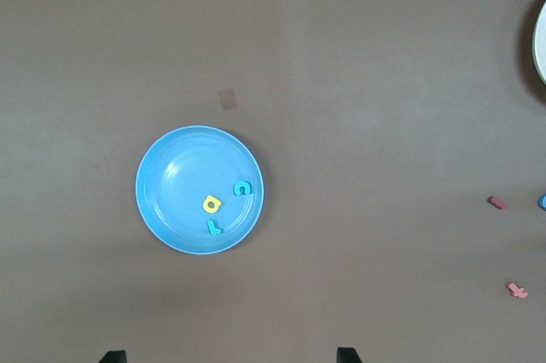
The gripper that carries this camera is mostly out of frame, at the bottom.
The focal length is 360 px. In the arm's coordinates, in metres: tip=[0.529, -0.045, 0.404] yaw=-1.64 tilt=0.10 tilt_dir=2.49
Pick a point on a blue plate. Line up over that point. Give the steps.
Blue plate: pixel (175, 191)
Spot straight below the gripper: (264, 218)
Gap right in the picture ≈ -0.140 m
Gap up in the picture ≈ 0.045 m
Picture right, in the arm's axes = (cos(yaw), sin(yaw)) = (cos(-1.64), sin(-1.64)) = (-0.069, -0.998)
Picture up, in the arm's axes = (-sin(yaw), cos(yaw)) = (0.998, -0.069)
Move = gap right × picture right + gap up × picture up = -0.140 × (-0.069, -0.998) + 0.045 × (0.998, -0.069) = (0.055, 0.137) m
New position = tip + move = (0.529, -0.045) + (0.055, 0.137) = (0.584, 0.092) m
Length of the move = √(0.055² + 0.137²) = 0.148 m
Already lined up (within 0.02 m)? 0.148 ≥ 0.02, so no
